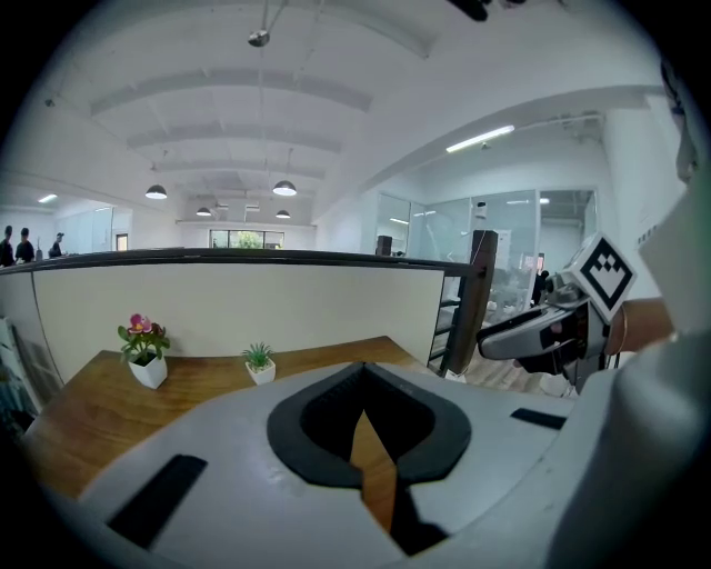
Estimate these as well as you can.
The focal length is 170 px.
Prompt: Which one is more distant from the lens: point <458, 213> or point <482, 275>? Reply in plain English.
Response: Point <458, 213> is further away.

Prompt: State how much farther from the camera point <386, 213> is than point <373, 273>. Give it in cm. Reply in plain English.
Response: My estimate is 277.1 centimetres.

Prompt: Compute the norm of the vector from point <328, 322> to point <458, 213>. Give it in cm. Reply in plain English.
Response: Around 350.4 centimetres, point to point.

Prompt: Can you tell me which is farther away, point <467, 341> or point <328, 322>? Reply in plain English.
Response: I think point <467, 341>.

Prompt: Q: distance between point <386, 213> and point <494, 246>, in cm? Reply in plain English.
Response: Around 261.9 centimetres, point to point.

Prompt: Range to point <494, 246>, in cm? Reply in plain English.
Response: About 97.0 centimetres.

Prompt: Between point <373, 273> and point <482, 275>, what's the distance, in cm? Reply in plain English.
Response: I get 93.6 centimetres.

